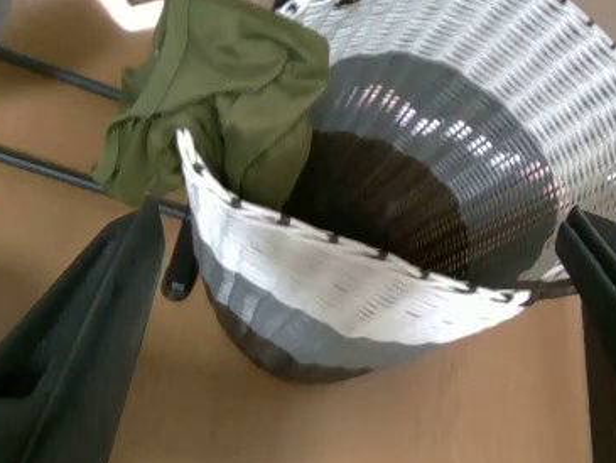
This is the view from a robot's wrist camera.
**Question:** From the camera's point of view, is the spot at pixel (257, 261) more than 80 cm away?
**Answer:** no

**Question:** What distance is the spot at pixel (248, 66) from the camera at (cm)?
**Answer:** about 39.8 cm

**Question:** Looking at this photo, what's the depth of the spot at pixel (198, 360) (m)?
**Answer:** about 0.715 m

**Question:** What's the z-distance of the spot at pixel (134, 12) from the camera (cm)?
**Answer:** about 84.5 cm

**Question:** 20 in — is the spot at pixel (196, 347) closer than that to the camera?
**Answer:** no

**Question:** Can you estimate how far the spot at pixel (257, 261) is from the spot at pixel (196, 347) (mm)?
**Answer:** about 342 mm

